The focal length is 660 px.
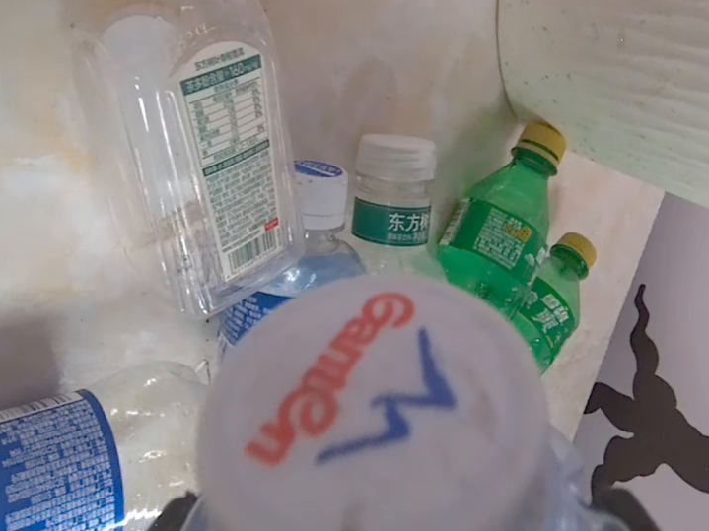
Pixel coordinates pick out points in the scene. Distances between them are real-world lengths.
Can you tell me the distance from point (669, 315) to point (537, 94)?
18.20 inches

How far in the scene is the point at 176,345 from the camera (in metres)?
0.310

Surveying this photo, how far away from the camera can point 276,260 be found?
25.3cm

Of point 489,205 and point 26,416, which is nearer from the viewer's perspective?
point 26,416

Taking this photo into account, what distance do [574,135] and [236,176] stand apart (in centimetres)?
25.6

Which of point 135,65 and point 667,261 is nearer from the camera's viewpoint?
point 135,65

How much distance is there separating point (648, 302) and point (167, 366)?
63.0 centimetres

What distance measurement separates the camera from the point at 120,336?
0.288m

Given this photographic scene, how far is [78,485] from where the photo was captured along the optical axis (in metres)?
0.233

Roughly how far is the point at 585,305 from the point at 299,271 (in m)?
0.439

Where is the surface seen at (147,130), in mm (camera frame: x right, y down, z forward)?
(-64, -40, 205)

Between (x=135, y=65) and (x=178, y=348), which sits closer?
(x=135, y=65)

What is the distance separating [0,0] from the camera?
0.208 m

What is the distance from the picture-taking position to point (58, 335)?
268 millimetres

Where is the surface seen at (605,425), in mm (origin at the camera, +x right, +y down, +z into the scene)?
(294, 167, 786)

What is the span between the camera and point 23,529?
22.2 centimetres

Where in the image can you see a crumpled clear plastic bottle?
[376,447]

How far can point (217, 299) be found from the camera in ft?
0.790
